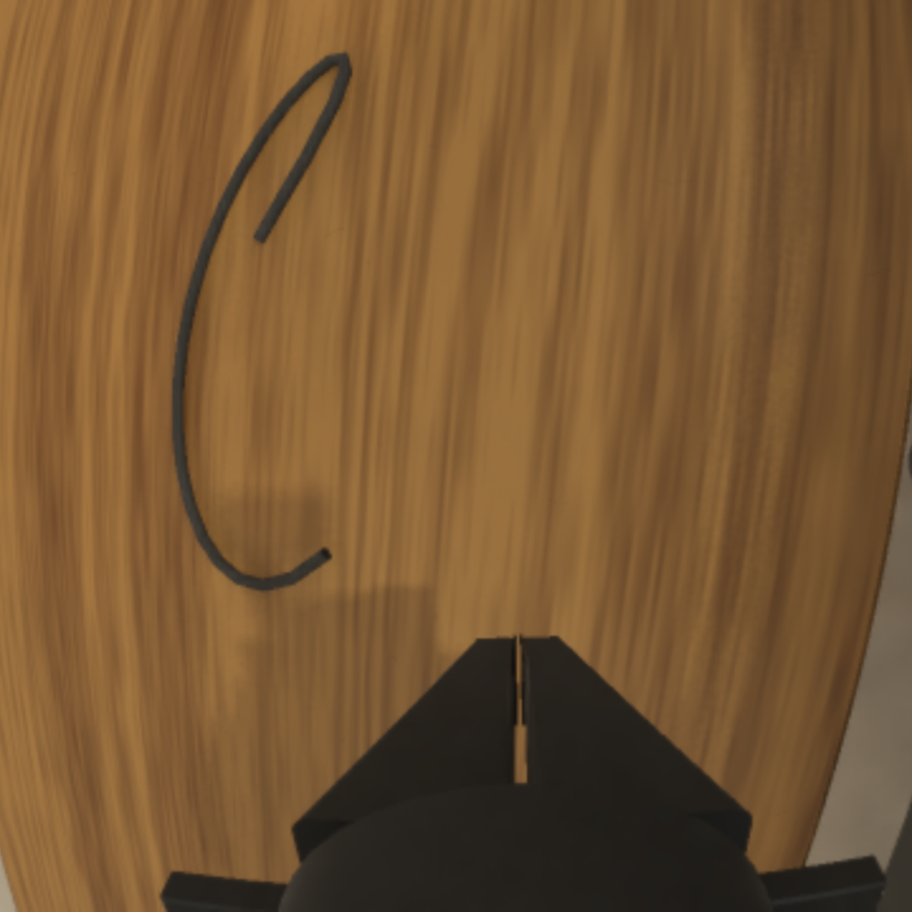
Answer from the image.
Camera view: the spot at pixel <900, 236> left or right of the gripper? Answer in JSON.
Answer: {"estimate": "right"}
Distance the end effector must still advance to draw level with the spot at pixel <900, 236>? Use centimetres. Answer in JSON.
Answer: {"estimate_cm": 10.2}
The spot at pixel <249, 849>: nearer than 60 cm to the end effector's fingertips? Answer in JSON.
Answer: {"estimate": true}
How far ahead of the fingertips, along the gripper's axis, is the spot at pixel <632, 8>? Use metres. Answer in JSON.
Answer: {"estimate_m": 0.141}
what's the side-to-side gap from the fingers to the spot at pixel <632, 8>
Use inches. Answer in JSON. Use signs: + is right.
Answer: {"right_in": 1.7}
